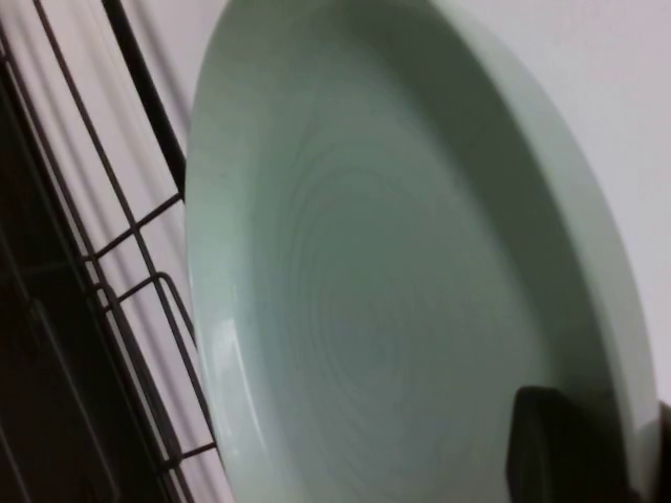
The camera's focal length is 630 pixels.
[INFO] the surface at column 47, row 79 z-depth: 357 millimetres.
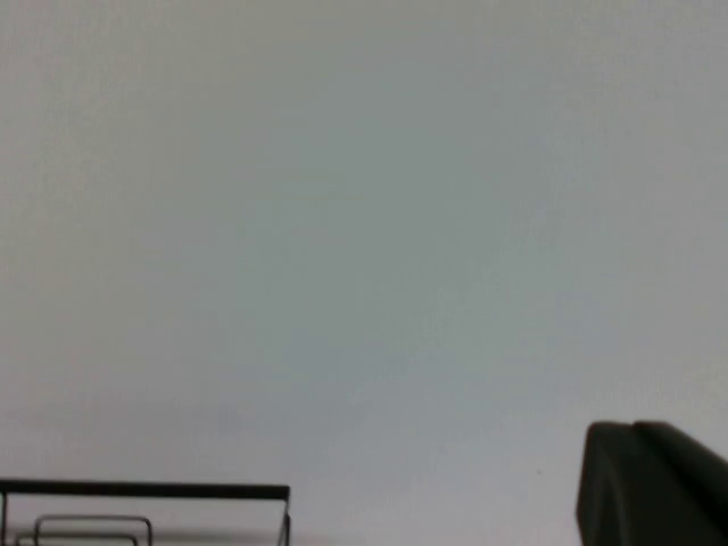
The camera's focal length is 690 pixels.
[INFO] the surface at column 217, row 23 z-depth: 408 millimetres.
